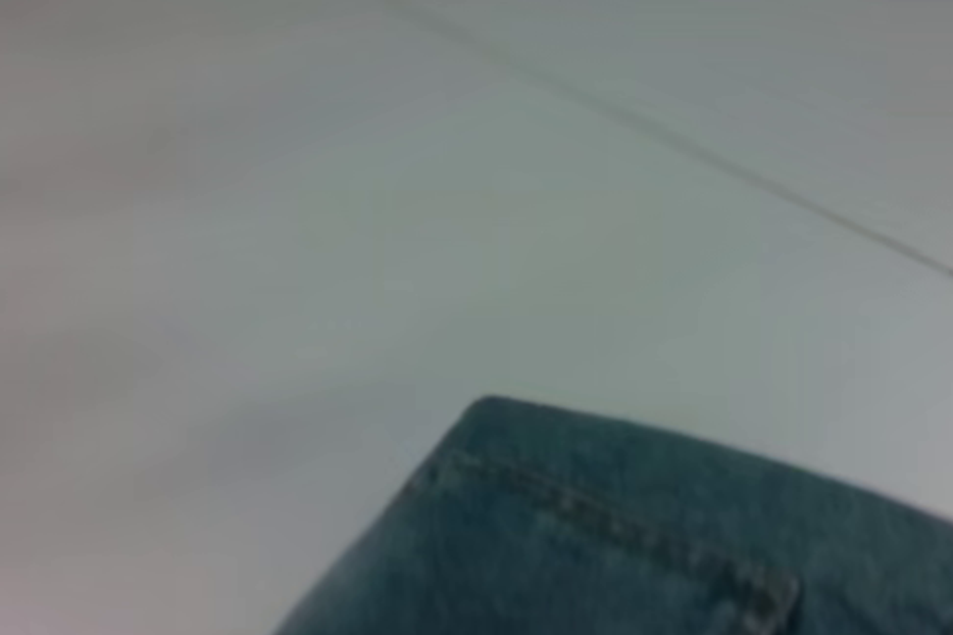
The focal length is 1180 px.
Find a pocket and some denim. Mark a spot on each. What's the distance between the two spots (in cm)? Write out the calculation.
Pocket: pixel (506, 616), depth ≈ 29.2 cm
Denim: pixel (581, 583), depth ≈ 29.6 cm
Difference in the image plane ≈ 2.0 cm
Depth difference = 29.6 - 29.2 = 0.4 cm
Total distance = √(difference in the image plane² + depth difference²) = √(2.0² + 0.4²) = 2.0 cm
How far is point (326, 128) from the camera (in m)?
0.57
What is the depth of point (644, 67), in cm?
61.1
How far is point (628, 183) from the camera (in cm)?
51.8
